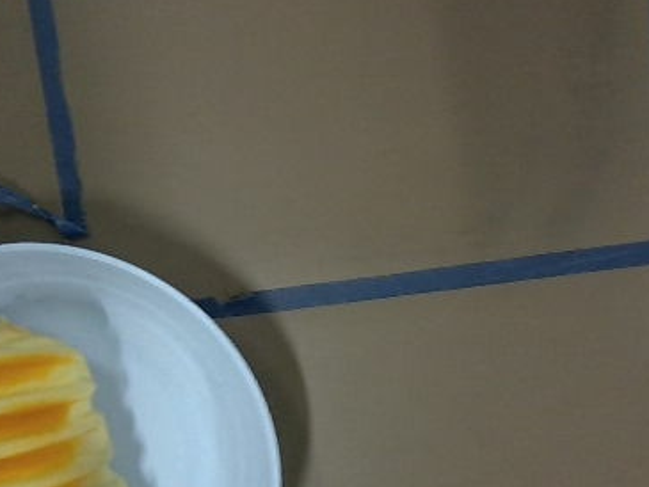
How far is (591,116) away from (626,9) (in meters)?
0.04

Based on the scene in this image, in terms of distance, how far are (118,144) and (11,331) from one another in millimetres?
89

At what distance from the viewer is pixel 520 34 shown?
33.5cm

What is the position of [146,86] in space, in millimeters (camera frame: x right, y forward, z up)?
(-73, 339, 65)

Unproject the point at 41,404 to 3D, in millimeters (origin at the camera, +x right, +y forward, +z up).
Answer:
(-112, 317, -63)

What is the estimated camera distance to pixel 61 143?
0.34 m

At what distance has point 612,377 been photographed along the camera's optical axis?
1.156 feet

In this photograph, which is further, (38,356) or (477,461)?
(477,461)

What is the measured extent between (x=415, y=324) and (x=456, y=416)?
44 millimetres

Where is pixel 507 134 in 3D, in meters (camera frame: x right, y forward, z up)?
(0.073, 0.340, 0.043)

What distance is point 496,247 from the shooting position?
13.63 inches

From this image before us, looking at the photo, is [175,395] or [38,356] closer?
[38,356]

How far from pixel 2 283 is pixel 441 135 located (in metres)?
0.19

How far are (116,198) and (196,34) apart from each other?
0.07 m

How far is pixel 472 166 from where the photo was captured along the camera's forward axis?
342 millimetres

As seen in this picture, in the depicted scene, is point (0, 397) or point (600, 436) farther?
point (600, 436)

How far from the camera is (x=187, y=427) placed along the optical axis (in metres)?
0.36

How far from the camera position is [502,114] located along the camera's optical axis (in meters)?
0.34

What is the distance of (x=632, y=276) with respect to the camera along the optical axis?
347 millimetres

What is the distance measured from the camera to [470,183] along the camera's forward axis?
1.125 ft

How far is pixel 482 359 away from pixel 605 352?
0.164 ft
